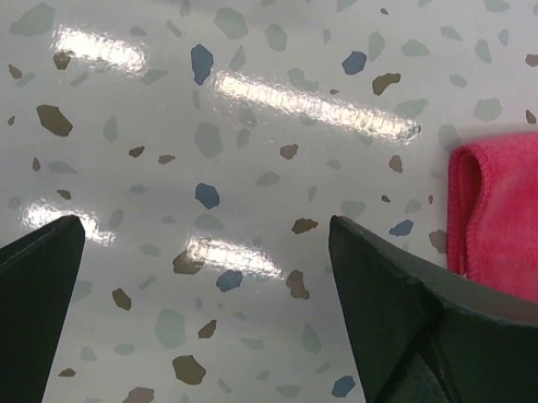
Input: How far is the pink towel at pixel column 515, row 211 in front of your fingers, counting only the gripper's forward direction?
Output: around 2.4 in
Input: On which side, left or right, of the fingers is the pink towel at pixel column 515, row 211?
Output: right
